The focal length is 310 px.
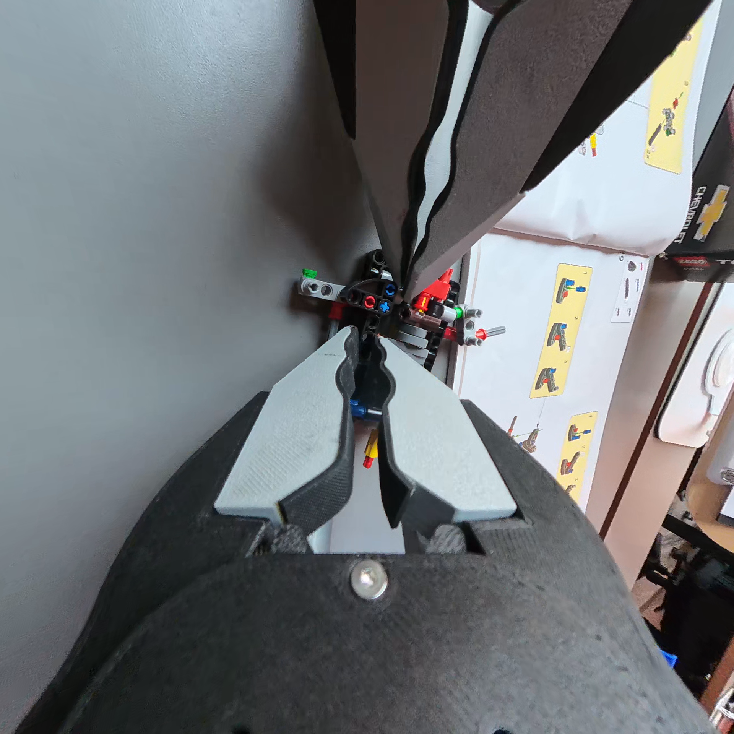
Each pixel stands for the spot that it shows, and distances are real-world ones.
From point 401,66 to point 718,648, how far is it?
2.292 meters

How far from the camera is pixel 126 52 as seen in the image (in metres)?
0.106

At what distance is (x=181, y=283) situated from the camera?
0.129 meters

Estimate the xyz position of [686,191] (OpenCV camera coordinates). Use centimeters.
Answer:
(23.9, -13.1, 23.0)

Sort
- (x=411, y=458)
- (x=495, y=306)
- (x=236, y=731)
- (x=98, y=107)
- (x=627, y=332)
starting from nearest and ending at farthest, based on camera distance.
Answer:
(x=236, y=731), (x=411, y=458), (x=98, y=107), (x=495, y=306), (x=627, y=332)

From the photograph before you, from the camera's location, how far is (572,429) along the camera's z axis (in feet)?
0.910

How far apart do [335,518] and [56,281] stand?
0.587ft

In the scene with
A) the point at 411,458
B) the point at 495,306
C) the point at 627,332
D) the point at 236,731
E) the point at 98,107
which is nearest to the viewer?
the point at 236,731

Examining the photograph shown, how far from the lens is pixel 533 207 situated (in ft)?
0.585

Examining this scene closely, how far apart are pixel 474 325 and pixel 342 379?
0.345 ft

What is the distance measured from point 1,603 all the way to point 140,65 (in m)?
0.222

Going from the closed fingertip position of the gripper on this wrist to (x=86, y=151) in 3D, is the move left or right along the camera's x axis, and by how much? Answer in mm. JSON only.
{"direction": "left", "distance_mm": 98}

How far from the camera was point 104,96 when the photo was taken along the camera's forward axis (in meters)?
0.106

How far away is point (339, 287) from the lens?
5.59 inches

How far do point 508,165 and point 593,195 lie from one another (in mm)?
159

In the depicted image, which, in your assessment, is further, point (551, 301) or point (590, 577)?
point (551, 301)

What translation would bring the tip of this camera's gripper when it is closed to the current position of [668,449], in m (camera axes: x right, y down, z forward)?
(0.381, 0.119, 0.236)

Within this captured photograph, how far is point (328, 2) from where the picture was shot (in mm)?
79

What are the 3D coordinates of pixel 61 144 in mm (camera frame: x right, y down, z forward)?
(-104, -76, 105)

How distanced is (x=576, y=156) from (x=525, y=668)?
9.68 inches

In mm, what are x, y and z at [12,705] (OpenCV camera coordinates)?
(-166, 159, 144)

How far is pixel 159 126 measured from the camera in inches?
4.48

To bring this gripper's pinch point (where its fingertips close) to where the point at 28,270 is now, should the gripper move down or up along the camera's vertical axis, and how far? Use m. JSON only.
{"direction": "up", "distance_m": 0.020}

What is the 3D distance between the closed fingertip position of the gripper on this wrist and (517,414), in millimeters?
154

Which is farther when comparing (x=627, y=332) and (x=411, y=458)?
(x=627, y=332)

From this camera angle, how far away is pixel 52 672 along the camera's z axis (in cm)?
14.8
